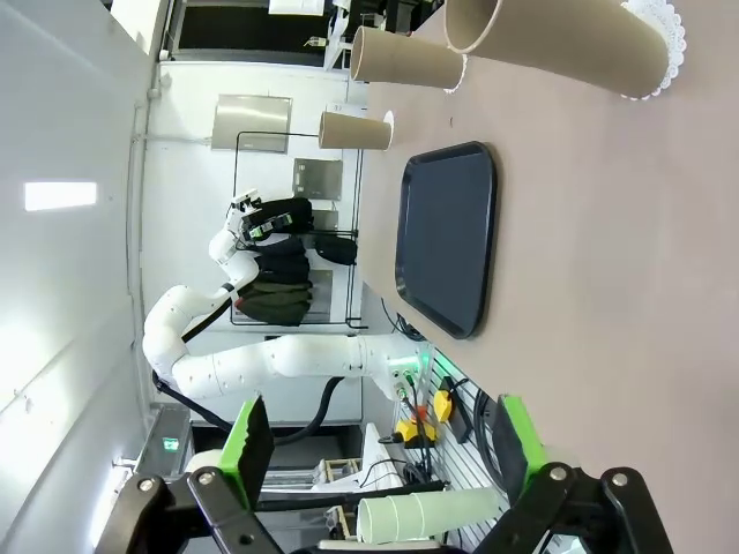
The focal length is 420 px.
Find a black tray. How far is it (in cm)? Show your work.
Location: (450, 184)
Opposite edges: (437, 324), (453, 147)
Apparent span = √((453 − 437)² + (324 − 147)²) = 178 px
Real span ≈ 26.8 cm
Distance from the camera = focal length × real span ÷ apparent span = 420 × 26.8 ÷ 178 = 63.2 cm
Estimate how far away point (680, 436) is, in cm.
22.8
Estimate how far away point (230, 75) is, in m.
3.878
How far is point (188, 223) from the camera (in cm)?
413.1
